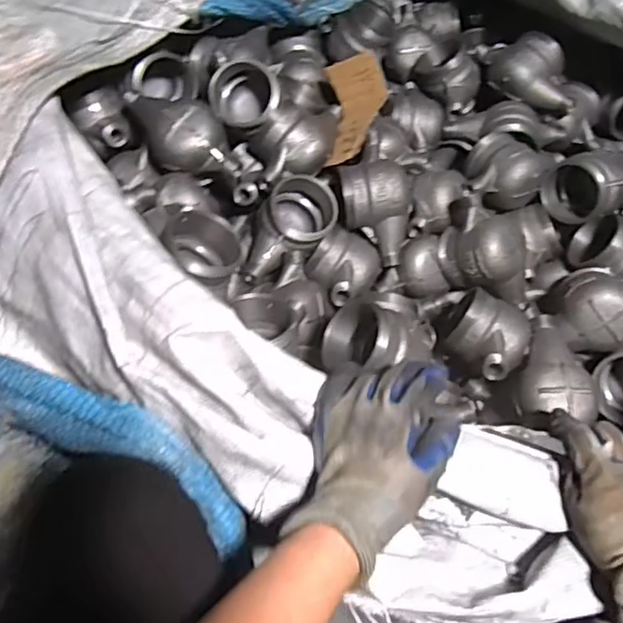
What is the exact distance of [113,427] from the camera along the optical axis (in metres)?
0.47

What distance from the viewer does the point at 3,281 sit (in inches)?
22.83

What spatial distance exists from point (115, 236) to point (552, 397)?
43.7 centimetres

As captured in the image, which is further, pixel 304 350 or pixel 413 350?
pixel 304 350

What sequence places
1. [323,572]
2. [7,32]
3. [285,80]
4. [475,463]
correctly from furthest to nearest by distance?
[285,80]
[7,32]
[475,463]
[323,572]

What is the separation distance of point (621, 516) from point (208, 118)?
1.756ft

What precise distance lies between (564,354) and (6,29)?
2.156 feet

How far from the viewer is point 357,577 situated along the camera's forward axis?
0.41 metres

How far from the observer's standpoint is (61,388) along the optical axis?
487 mm

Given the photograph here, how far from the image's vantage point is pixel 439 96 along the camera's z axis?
33.14 inches

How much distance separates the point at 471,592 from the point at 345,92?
57.5 cm

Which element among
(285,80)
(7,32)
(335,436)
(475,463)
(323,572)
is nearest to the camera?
(323,572)

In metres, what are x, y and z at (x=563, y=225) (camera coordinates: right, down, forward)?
(0.330, -0.113, 0.775)

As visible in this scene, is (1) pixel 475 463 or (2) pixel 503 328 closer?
(1) pixel 475 463

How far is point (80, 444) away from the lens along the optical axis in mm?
484

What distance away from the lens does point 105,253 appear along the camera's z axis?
50.5cm

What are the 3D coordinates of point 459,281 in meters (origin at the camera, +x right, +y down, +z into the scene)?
(0.177, -0.037, 0.713)

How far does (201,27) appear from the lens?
694 millimetres

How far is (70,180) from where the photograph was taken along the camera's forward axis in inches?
20.87

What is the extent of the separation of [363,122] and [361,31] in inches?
7.24

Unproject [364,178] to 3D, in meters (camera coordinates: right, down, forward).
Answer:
(0.061, -0.153, 0.678)

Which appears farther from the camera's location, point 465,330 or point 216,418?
point 465,330

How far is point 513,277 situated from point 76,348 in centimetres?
47.1
